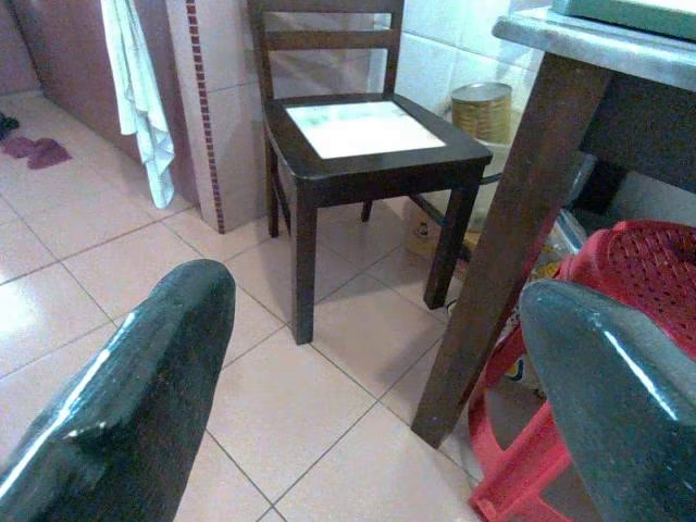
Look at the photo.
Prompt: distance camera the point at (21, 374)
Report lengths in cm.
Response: approximately 87.5 cm

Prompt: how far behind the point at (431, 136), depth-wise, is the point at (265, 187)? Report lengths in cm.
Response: approximately 26.3 cm

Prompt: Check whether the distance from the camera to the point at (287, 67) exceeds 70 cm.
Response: yes

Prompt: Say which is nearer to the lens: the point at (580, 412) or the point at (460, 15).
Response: the point at (580, 412)

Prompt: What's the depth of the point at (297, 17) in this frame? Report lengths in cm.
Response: approximately 101.0 cm

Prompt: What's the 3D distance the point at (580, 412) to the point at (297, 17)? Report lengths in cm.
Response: approximately 111.1 cm

